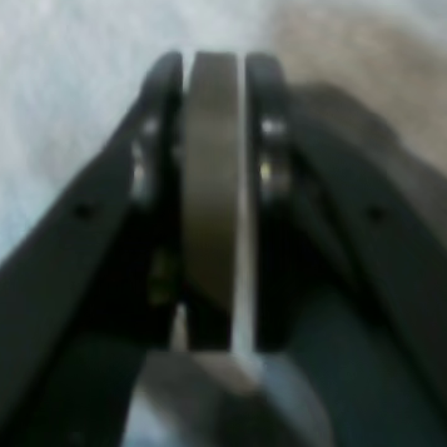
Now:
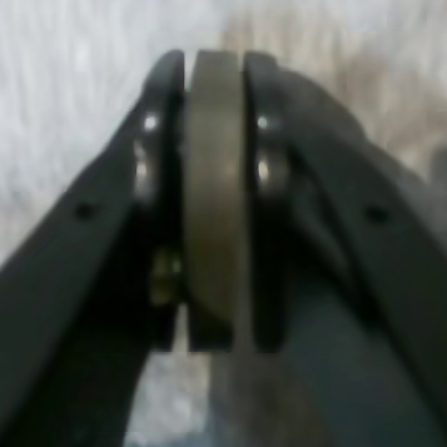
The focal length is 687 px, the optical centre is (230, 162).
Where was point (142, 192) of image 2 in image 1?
on the gripper
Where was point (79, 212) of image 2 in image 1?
on the gripper
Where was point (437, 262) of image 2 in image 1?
on the gripper
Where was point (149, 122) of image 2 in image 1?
on the gripper
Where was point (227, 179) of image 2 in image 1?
moved
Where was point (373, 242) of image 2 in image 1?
on the gripper
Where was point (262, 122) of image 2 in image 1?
on the gripper
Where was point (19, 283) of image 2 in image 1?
on the gripper
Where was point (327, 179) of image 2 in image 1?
on the gripper
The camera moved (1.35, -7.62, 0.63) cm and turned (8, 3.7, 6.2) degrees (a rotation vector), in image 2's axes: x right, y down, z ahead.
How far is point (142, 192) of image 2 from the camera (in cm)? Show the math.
In image 1: it moves with the camera, so can't triangulate
Depth by eye ~ 8.9 cm
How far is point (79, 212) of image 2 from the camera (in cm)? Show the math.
In image 1: it moves with the camera, so can't triangulate
Depth by eye ~ 8.5 cm
